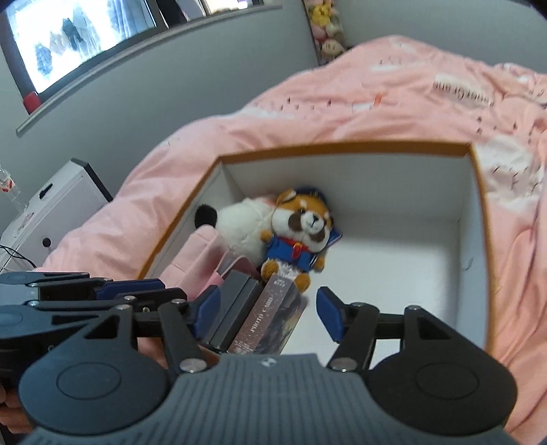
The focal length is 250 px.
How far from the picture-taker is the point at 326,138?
0.410m

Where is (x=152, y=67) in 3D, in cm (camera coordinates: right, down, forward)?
(-62.4, -86.0, 104.5)

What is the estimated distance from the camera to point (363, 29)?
59.45 inches

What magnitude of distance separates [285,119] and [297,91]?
0.278 meters

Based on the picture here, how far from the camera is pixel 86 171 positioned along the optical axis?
1.927 feet

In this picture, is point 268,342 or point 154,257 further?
point 154,257

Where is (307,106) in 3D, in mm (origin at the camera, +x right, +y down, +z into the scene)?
(88, -290, 546)

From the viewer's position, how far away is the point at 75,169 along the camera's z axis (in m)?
0.614

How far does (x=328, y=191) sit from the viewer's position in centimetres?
29.5

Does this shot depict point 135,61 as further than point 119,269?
Yes

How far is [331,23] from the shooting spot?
5.017 ft

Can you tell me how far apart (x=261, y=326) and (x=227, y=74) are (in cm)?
159.5

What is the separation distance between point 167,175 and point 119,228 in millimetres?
116

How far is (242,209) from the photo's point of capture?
11.54 inches

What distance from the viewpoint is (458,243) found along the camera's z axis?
0.226 m

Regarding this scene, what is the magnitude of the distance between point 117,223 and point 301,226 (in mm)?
222

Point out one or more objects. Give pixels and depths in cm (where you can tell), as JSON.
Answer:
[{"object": "white cabinet", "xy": [47, 212]}, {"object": "grey box", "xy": [236, 304], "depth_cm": 21.9}, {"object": "photo card box", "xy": [269, 318], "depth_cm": 21.4}, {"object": "orange-rimmed white box", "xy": [342, 150], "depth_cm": 24.0}, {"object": "blue sailor suit", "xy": [282, 249], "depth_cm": 26.8}]

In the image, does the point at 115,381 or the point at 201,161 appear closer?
the point at 115,381
